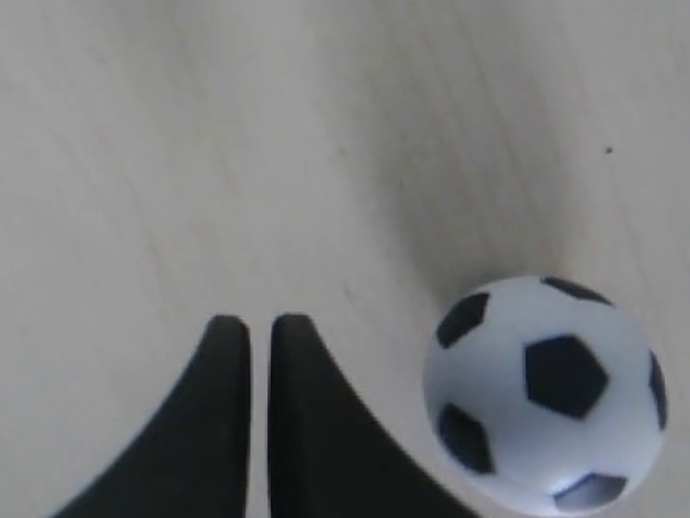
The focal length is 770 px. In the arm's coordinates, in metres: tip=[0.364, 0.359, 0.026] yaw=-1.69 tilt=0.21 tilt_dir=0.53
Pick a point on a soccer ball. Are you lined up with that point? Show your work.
Soccer ball: pixel (543, 379)
Where the gripper would land: (274, 322)
Offset right in the picture ≈ 0.038 m
Offset up in the picture ≈ 0.008 m, ignoring height (the point only appears below the landing spot because of the viewpoint)
Picture right, in the arm's axes = (cos(yaw), sin(yaw)) = (cos(-1.69), sin(-1.69)) = (-0.119, -0.993)
Picture up, in the arm's axes = (-sin(yaw), cos(yaw)) = (0.993, -0.119)
Move = offset right · picture right + offset up · picture up = 0.038 · (-0.119, -0.993) + 0.008 · (0.993, -0.119) = (0.003, -0.039) m
Target = tip + move = (0.364, 0.359) + (0.003, -0.039) = (0.367, 0.320) m
Distance to move = √(0.003² + (-0.039)²) = 0.039 m
Lined up (within 0.02 m)? 0.039 ≥ 0.02, so no
